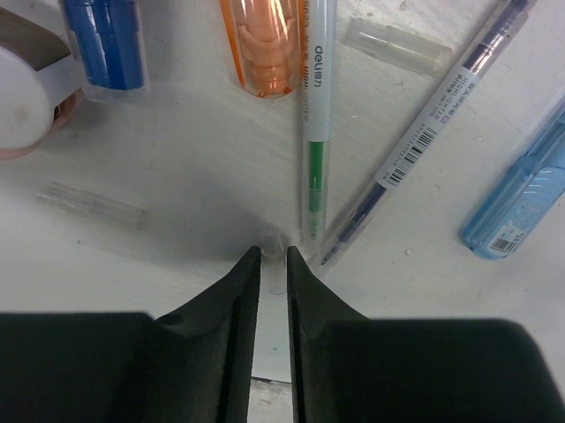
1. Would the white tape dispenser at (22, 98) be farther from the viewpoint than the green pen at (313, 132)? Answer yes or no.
No
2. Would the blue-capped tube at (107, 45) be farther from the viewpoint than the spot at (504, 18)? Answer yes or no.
No
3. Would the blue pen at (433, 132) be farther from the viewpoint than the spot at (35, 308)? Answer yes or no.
No
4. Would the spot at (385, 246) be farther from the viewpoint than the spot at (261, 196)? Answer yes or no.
Yes
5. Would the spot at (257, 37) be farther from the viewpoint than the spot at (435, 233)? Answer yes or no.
No
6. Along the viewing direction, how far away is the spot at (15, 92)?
About 79 millimetres
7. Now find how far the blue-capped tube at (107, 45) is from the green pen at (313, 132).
About 64 millimetres
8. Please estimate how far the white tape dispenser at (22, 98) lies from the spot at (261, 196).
About 79 millimetres
